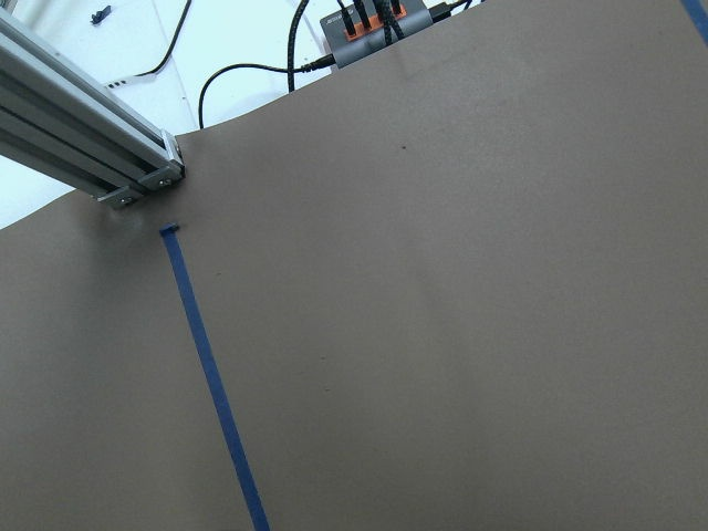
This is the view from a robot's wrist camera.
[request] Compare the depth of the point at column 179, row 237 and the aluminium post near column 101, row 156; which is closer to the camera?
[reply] The aluminium post near column 101, row 156, by the look of it.
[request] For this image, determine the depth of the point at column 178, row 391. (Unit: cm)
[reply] About 36.3 cm from the camera.
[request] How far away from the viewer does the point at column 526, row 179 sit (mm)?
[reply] 346 mm, roughly.
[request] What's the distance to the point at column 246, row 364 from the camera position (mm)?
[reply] The depth is 358 mm.
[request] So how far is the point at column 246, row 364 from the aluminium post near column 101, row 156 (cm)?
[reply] Somewhere around 16.7 cm.
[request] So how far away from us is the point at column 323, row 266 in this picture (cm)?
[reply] The point at column 323, row 266 sits about 36.1 cm away.
